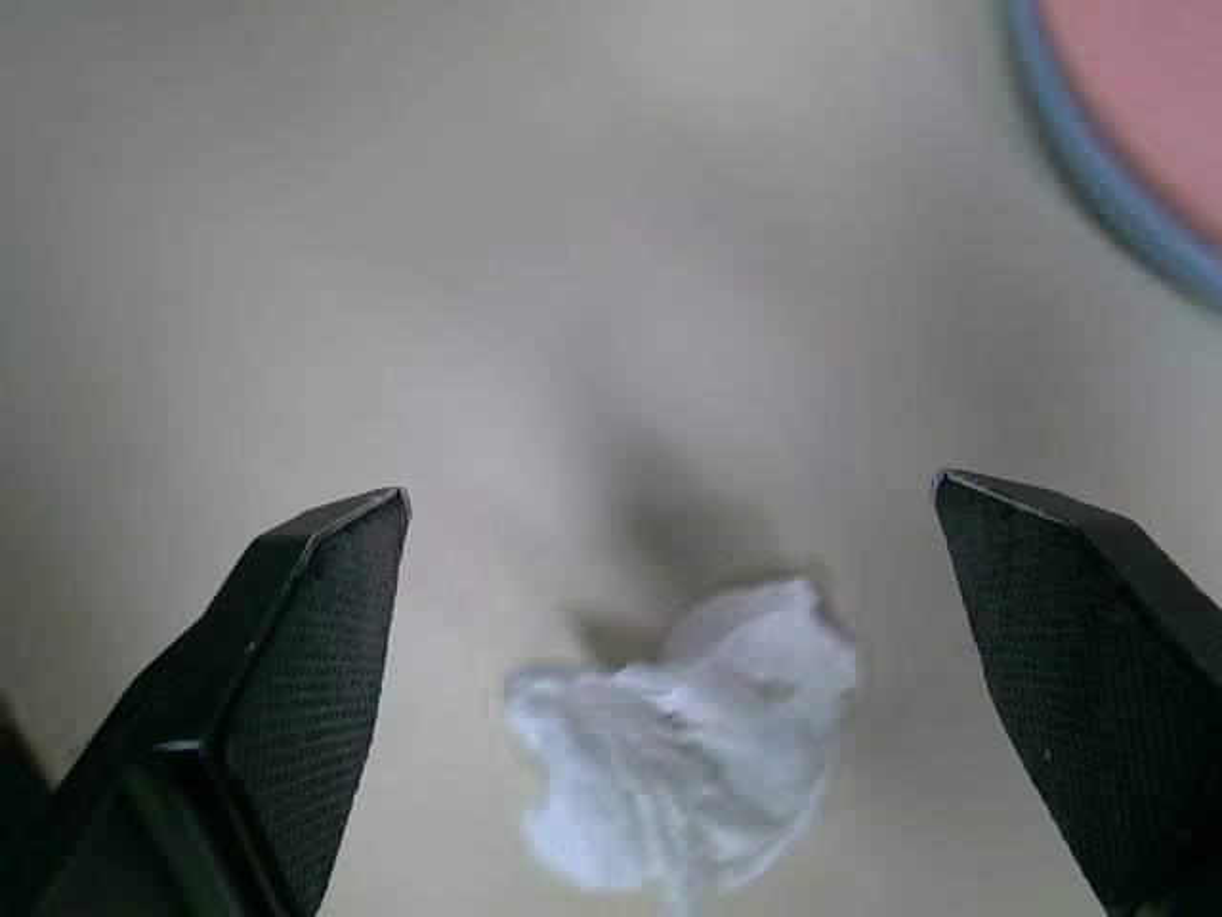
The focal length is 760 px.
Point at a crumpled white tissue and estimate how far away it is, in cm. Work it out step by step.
Location: (690, 767)
Endpoints: (526, 822), (850, 700)
Size in the image = √((850 - 526)² + (822 - 700)²) = 346 px
Real size ≈ 6.9 cm
Distance = focal length × real size / size in the image = 760 × 6.9 / 346 = 15.2 cm
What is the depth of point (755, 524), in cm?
16.4
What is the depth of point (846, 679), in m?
0.152
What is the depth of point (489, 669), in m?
0.158
